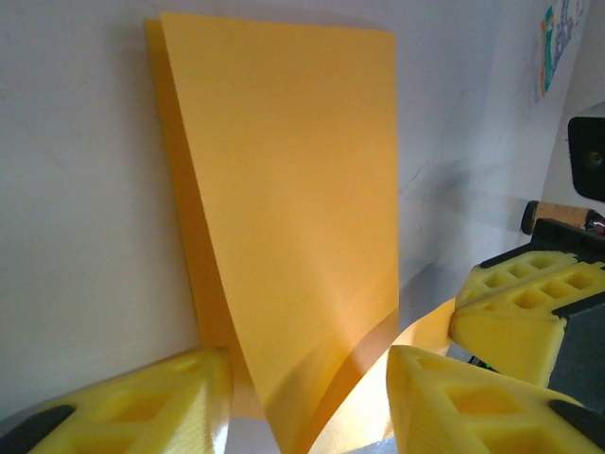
[request] is point x=553, y=126 behind point x=565, y=399 depth-wise
[reply] yes
[request] How far is point x=420, y=267 from where the picture was taken? Reply in plain English.
[reply] It's about 21.3 cm away.
[request] Need depth of point x=280, y=382 from the camera. Reply in plain English.
[reply] 10.6 cm, roughly.
[request] What's the depth to point x=426, y=418? Reply in plain English.
[reply] Approximately 6.5 cm.
[request] Estimate the distance between the camera and point x=134, y=128. Reply in plain English.
[reply] I'd say 7.1 cm.
[request] In this picture, how far from the camera is point x=446, y=142? Reply in plain English.
[reply] Its depth is about 19.7 cm.
[request] I'd like to know the distance between point x=565, y=399 and point x=420, y=267. Reply in plain English.
[reply] About 15.2 cm.
